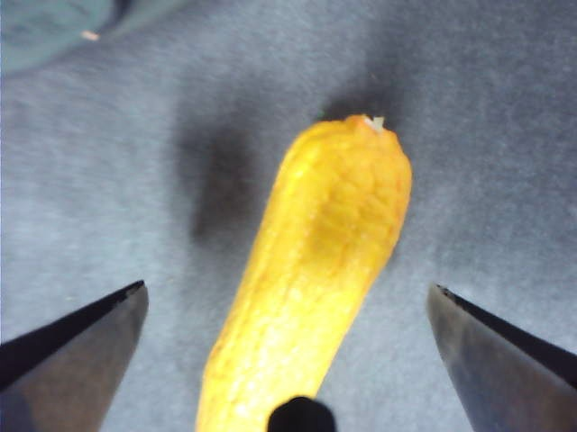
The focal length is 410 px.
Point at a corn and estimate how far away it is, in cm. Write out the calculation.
Position in the image: (306, 297)
Edges: (248, 259), (362, 301)
Apparent size = √((362 − 248)² + (301 − 259)²) = 121 px
Physical size ≈ 3.7 cm
Distance = focal length × physical size ÷ apparent size = 410 × 3.7 ÷ 121 = 12.5 cm
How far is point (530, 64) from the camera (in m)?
0.134
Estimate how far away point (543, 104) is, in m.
0.137
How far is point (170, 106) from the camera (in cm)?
14.5
